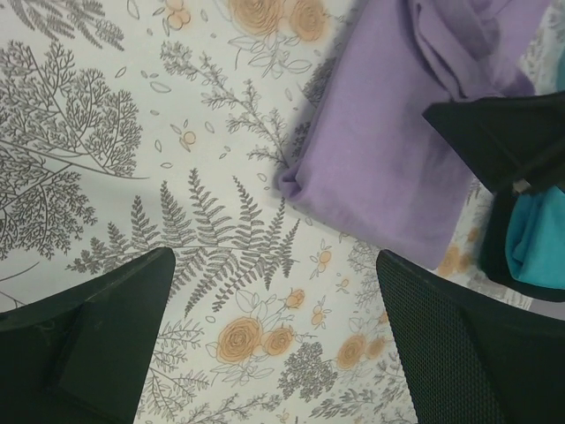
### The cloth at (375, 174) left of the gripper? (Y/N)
N.

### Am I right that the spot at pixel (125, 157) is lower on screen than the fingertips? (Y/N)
N.

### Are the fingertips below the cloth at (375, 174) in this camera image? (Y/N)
Y.

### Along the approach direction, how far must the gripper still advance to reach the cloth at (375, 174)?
124 millimetres.

